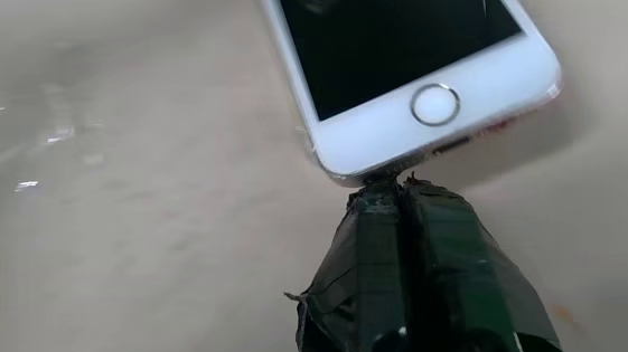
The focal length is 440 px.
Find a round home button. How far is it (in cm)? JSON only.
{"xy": [433, 104], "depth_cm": 10.4}
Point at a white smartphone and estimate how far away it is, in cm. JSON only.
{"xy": [431, 76], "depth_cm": 10.6}
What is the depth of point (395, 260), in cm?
6.5
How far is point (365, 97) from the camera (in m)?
0.11
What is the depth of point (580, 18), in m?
0.11
